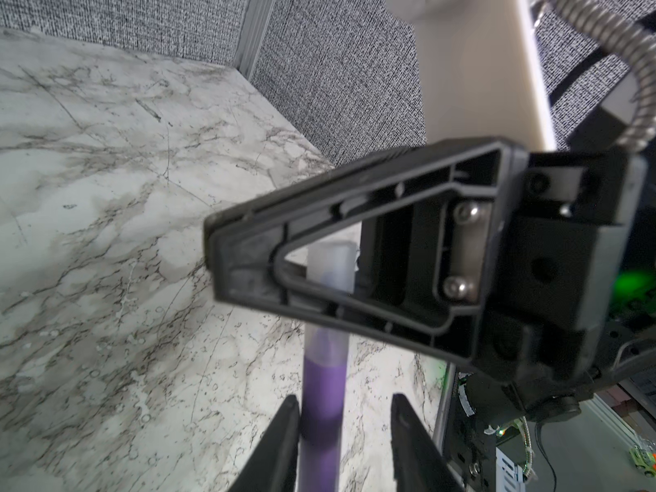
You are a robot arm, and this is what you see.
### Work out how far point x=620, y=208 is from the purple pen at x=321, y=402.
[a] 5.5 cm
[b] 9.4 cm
[b] 9.4 cm

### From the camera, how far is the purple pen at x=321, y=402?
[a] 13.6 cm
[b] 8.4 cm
[b] 8.4 cm

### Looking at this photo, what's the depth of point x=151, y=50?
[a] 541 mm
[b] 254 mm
[a] 541 mm

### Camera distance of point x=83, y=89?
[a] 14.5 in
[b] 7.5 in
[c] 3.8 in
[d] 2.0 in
[a] 14.5 in

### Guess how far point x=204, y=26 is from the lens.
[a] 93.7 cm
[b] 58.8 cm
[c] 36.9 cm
[b] 58.8 cm

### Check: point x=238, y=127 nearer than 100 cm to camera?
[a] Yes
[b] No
[a] Yes

